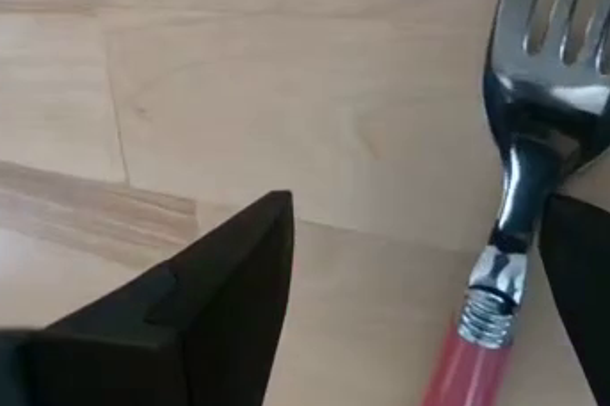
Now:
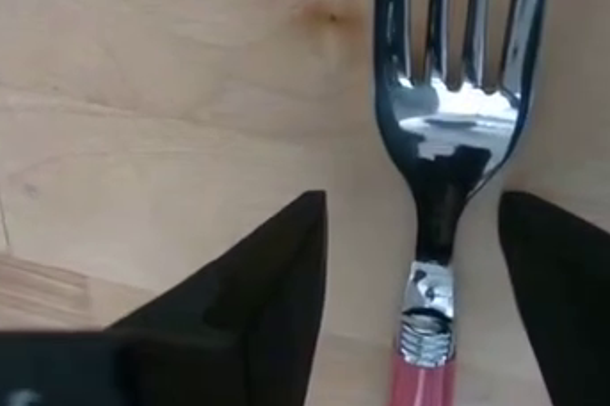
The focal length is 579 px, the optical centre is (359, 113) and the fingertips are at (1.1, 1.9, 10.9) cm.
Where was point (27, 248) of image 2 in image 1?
[142, 176]
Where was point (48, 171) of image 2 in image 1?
[157, 91]
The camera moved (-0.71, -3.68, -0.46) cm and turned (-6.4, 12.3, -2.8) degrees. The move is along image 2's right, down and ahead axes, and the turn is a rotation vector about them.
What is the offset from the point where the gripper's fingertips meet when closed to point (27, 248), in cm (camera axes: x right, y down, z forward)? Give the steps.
Match in image 1: (142, 176)
Lens distortion: small
Without the rotation = (142, 176) rotated by (6.4, -12.3, 2.8) degrees = (-15, 99)
Disparity in y = 99 - 248 = -149 px
Pixels from centre = 99 - 113 = -14 px
Depth = (focal length * move down - pixels from centre * move ahead) / disparity = (579 * (-3.68) - (-14) * (-0.46)) / (-149) = (-2130.72 - 6.44) / (-149) = -2137.16 / (-149) = 14.3 cm
Right of the camera = (x - centre x) * depth / focal length = (27 - 359) * 14.3 / 579 = -8.2 cm
Down from the camera = (y - centre y) * depth / focal length = (248 - 113) * 14.3 / 579 = 3.3 cm
From the fingertips = (right, down, depth) - fingertips = (-8.2, 3.3, 14.3) - (1.1, 1.9, 10.9) = (-9.3, 1.4, 3.4) cm
Between the fingers? no
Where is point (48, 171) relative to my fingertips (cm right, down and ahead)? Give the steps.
Match in image 1: (157, 91)
Lens distortion: small
Without the rotation = (157, 91) rotated by (6.4, -12.3, 2.8) degrees = (3, 5)
Disparity in y = 5 - 171 = -166 px
Pixels from centre = 5 - 113 = -108 px
Depth = (focal length * move down - pixels from centre * move ahead) / disparity = (579 * (-3.68) - (-108) * (-0.46)) / (-166) = (-2130.72 - 49.68) / (-166) = -2180.4 / (-166) = 13.1 cm
Right of the camera = (x - centre x) * depth / focal length = (48 - 359) * 13.1 / 579 = -7.0 cm
Down from the camera = (y - centre y) * depth / focal length = (171 - 113) * 13.1 / 579 = 1.3 cm
From the fingertips = (right, down, depth) - fingertips = (-7.0, 1.3, 13.1) - (1.1, 1.9, 10.9) = (-8.1, -0.6, 2.2) cm
Between the fingers? no
